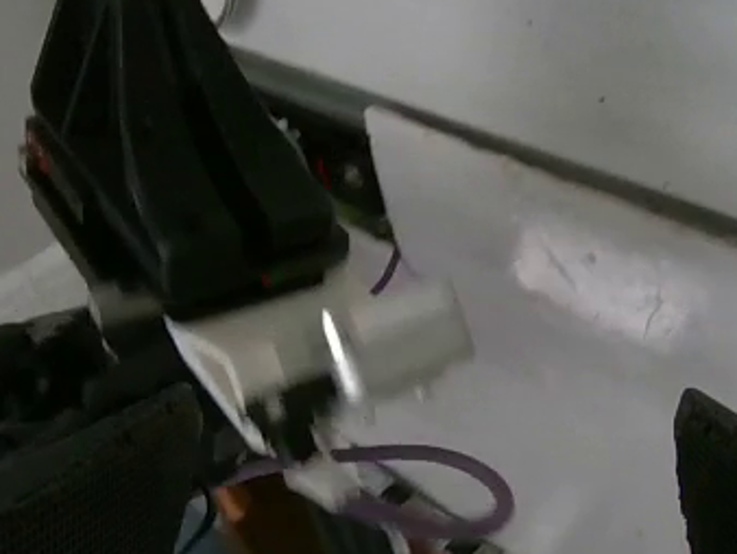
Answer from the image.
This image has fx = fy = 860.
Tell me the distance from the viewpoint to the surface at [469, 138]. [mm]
About 533 millimetres.
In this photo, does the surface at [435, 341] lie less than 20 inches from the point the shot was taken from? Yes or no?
Yes.
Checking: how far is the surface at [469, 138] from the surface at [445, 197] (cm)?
About 5.8 centimetres.
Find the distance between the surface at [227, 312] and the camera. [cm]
About 25.1 centimetres.
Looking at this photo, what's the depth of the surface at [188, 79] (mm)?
About 261 millimetres.
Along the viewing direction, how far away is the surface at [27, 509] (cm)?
About 9.5 centimetres.
